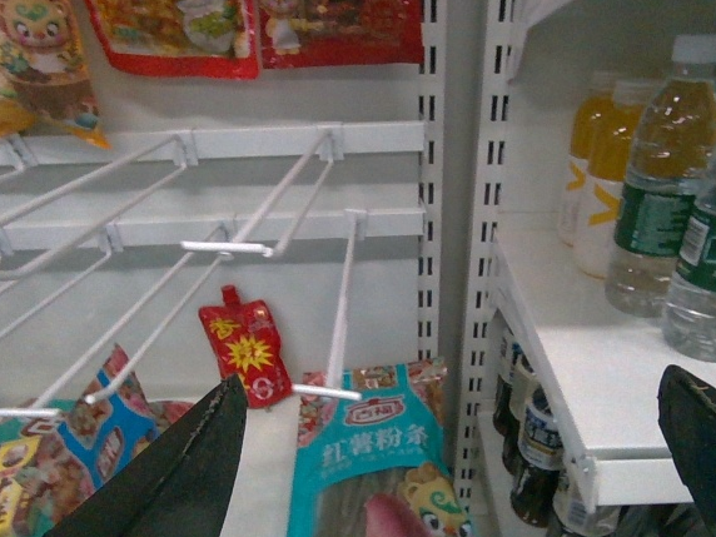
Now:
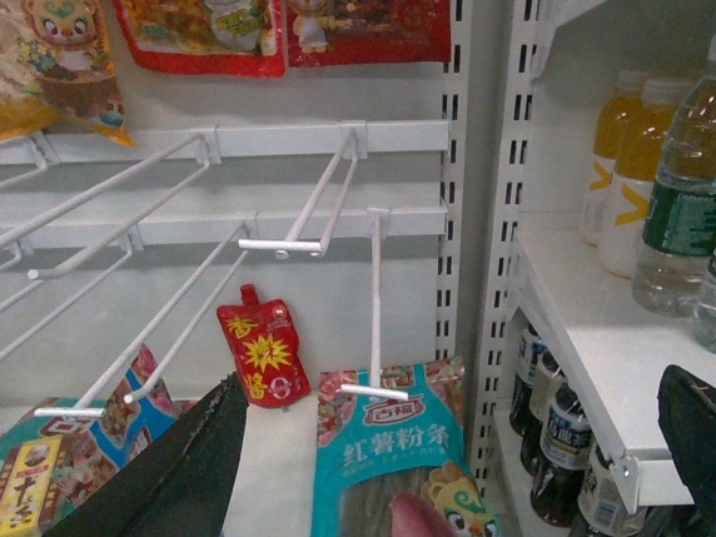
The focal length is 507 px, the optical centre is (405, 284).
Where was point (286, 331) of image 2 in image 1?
[268, 331]
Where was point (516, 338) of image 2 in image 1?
[497, 339]
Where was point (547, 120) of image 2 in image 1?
[524, 121]
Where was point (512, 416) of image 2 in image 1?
[495, 416]
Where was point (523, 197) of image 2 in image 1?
[502, 197]
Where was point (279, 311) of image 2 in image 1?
[261, 311]
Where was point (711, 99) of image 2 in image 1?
[676, 100]
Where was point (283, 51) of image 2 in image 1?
[257, 53]
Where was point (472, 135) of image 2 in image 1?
[450, 136]
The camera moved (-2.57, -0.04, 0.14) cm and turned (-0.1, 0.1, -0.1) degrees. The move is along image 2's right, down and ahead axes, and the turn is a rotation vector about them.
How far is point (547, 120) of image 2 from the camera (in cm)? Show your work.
Same point in image 1: (524, 121)
Lens distortion: small
Corrected for the turn = (524, 121) rotated by (0.1, -0.1, 0.1) degrees = (523, 120)
Parallax in x = 523 - 547 = -24 px
Pixels from centre = 523 - 405 = 118 px
Depth = (focal length * move right - pixels from centre * move ahead) / parallax = (507 * (-2.57) - 118 * 0.14) / (-24) = (-1302.99 - 16.52) / (-24) = -1319.51 / (-24) = 55.0 cm
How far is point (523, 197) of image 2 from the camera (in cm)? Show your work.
Same point in image 1: (502, 197)
Lens distortion: small
Corrected for the turn = (502, 197) rotated by (0.1, -0.1, 0.1) degrees = (501, 196)
Parallax in x = 501 - 523 = -22 px
Pixels from centre = 501 - 405 = 96 px
Depth = (focal length * move right - pixels from centre * move ahead) / parallax = (507 * (-2.57) - 96 * 0.14) / (-22) = (-1302.99 - 13.44) / (-22) = -1316.43 / (-22) = 59.8 cm
